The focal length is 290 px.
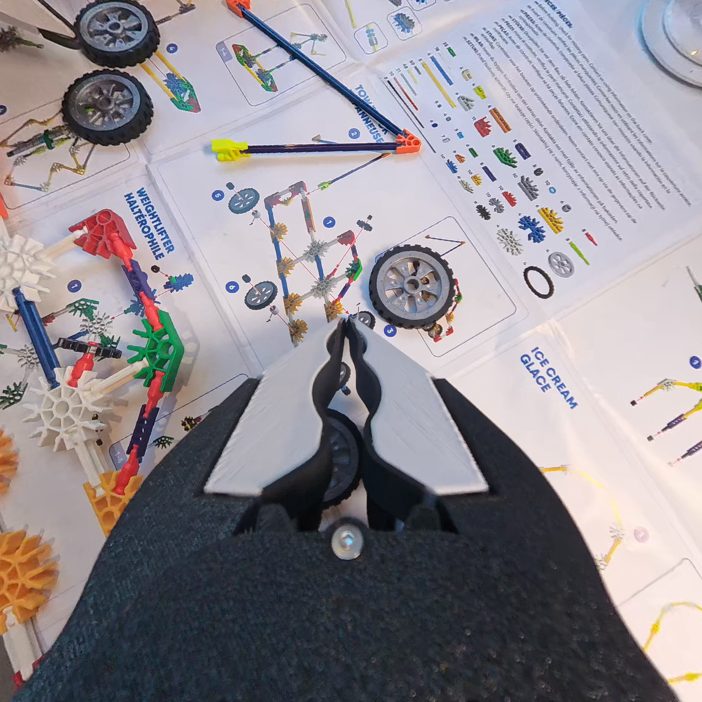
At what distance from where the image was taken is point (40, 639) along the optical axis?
0.13 m

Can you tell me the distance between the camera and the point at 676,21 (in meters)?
0.18

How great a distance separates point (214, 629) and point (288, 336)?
12.3cm

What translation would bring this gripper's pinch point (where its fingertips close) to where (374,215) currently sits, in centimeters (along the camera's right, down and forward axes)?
(1.4, -6.2, 1.5)

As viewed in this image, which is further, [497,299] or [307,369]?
[497,299]

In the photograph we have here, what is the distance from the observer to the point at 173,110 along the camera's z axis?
174mm

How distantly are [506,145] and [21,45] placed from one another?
29.8cm

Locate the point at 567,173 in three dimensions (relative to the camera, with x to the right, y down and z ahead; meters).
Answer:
(0.128, -0.105, 0.174)

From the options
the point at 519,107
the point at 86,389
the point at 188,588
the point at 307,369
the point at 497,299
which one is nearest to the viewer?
the point at 188,588

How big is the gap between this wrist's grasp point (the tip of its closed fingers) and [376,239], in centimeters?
5.2

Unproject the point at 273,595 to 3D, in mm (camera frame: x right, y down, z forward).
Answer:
(-12, 38, 45)

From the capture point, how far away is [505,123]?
0.588 feet

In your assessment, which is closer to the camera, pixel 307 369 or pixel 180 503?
pixel 180 503

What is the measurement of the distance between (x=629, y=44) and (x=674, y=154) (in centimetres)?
8.2

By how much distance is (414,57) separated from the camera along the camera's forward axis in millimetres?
186

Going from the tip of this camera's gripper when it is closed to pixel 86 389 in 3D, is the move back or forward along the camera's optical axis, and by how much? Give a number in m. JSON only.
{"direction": "back", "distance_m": 0.019}

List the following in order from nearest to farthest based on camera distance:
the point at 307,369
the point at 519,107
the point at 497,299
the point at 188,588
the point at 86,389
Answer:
the point at 188,588
the point at 307,369
the point at 86,389
the point at 497,299
the point at 519,107

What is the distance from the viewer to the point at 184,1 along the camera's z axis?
18.8cm

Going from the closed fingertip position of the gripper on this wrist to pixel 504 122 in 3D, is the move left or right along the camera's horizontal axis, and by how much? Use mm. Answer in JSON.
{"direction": "right", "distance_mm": 94}

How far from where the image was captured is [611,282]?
163 mm

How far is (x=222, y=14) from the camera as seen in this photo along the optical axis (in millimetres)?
187

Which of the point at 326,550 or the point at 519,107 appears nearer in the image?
the point at 326,550

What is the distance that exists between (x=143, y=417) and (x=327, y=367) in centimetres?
9.3

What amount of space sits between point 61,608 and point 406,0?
0.38 m

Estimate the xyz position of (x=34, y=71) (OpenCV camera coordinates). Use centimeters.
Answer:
(-18.8, -16.6, 17.5)

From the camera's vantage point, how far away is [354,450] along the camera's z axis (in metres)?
0.14

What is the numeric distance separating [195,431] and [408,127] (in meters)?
0.20
